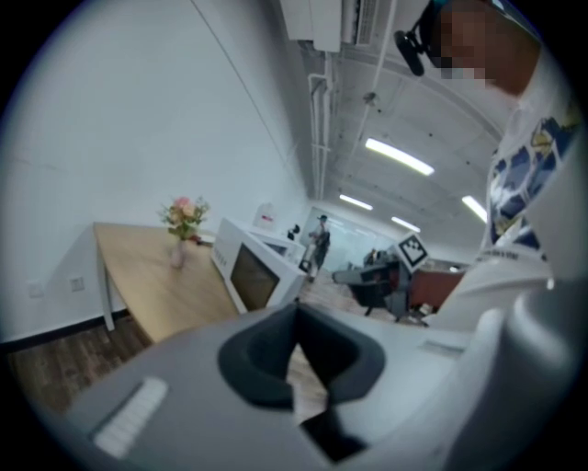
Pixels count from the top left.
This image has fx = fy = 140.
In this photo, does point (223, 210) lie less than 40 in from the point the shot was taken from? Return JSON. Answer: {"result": false}
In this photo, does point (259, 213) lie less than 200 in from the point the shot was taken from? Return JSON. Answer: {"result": true}
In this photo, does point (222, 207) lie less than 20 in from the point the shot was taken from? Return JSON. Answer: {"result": false}
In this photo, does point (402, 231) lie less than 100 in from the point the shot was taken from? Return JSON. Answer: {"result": false}
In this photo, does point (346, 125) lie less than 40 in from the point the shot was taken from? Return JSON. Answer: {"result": false}
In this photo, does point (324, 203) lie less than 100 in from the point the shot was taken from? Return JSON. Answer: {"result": false}
